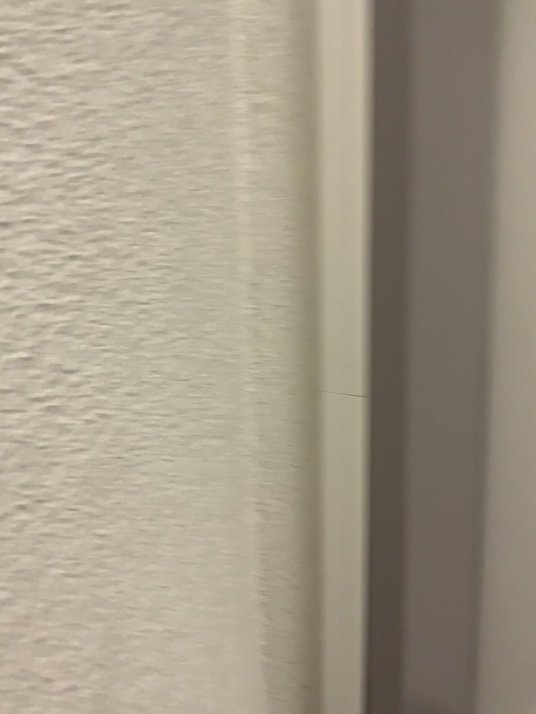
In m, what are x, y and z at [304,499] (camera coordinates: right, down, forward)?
(0.03, 0.12, 0.48)

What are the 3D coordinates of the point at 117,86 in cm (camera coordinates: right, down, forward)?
(-7, -12, 28)

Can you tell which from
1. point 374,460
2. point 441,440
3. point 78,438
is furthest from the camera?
point 441,440

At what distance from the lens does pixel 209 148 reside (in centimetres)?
38

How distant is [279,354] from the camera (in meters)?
0.47

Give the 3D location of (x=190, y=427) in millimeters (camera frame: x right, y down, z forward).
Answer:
(-47, 48, 366)

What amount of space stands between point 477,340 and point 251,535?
24cm

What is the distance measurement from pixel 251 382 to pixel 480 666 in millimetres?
354

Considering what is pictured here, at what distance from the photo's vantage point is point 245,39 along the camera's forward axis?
0.41 meters

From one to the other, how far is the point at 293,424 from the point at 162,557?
0.56 feet

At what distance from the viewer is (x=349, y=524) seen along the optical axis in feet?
1.43

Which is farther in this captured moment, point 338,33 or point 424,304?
point 424,304

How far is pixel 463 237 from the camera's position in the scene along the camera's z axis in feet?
1.44

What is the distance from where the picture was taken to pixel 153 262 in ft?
1.03

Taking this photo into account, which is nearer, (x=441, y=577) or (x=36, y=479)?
(x=36, y=479)

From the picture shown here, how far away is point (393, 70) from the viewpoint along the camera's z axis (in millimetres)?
378

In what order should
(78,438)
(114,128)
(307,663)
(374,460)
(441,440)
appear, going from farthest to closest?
(307,663), (441,440), (374,460), (114,128), (78,438)

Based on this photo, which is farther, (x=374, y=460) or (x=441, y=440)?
(x=441, y=440)

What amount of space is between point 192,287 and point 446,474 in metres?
0.25

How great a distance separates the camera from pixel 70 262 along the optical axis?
24 cm

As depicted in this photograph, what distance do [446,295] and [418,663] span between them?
13.4 inches

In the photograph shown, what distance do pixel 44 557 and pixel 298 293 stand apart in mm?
265

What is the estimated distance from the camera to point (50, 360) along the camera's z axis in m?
0.23
